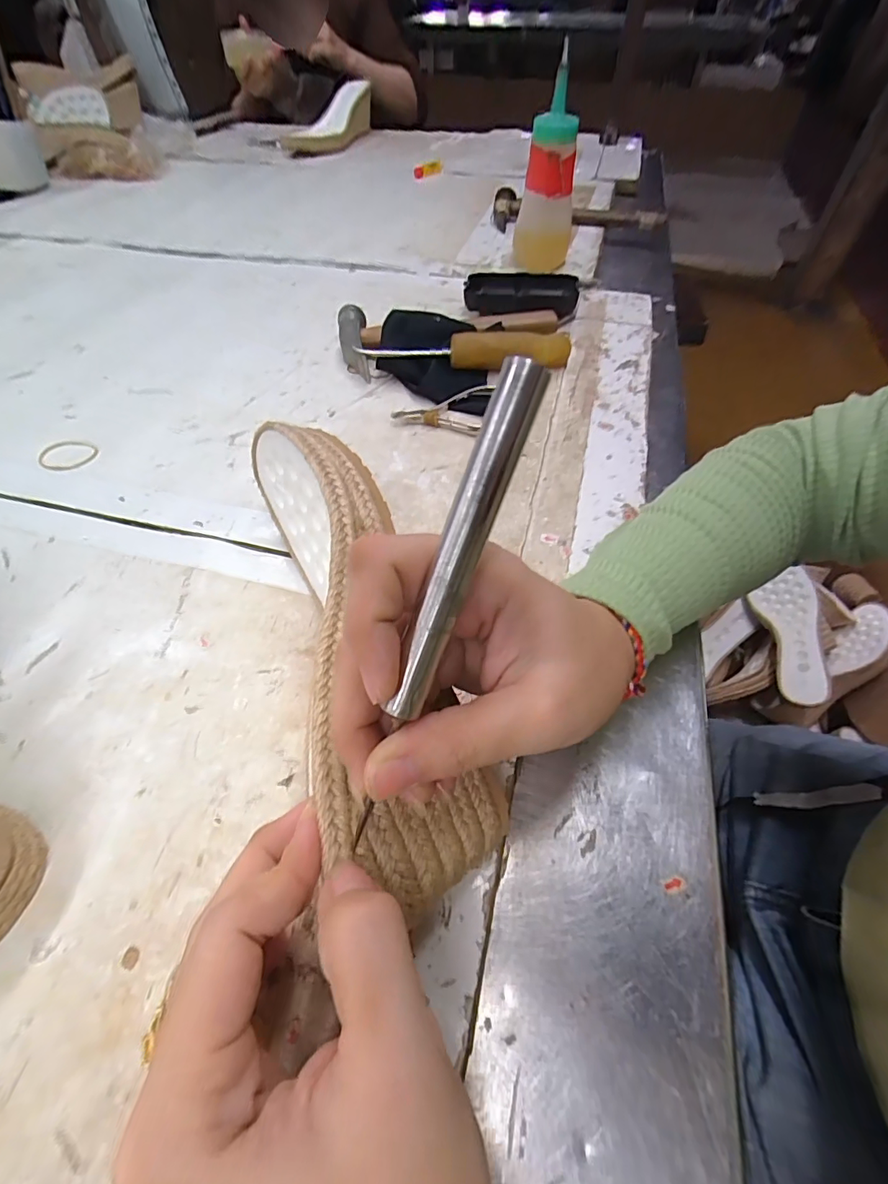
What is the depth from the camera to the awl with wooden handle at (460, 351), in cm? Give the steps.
Edges: (356, 351), (570, 351)
True size parallel to the image plane: about 18.8 cm
Size in pixels = 570 - 356 = 214 px
Focal length: about 480 px
Distance from the camera = focal length * true size / size in pixels = 480 * 18.8 / 214 = 42.2 cm
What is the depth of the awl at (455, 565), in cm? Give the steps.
Edges: (531, 360), (392, 729)
True size parallel to the image plane: about 10.9 cm
Size in pixels = sqrt((531 - 392)^2 + (729 - 360)^2) = 394 px
Distance from the camera = focal length * true size / size in pixels = 480 * 10.9 / 394 = 13.3 cm
